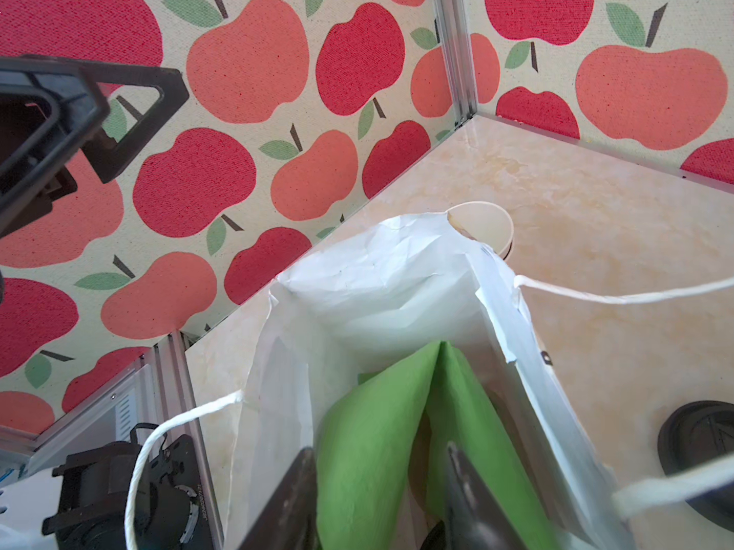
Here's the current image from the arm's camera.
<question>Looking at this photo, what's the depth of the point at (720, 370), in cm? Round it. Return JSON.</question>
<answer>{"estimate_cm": 31}</answer>
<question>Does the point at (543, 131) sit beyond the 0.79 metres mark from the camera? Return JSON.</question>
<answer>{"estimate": false}</answer>
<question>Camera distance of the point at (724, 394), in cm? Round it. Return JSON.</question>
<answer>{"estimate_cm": 30}</answer>
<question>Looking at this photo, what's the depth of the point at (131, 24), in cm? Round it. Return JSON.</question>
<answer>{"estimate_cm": 43}</answer>
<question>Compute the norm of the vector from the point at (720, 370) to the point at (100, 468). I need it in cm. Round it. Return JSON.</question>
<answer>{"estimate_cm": 59}</answer>
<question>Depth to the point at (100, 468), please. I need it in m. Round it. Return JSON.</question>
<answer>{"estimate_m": 0.33}</answer>
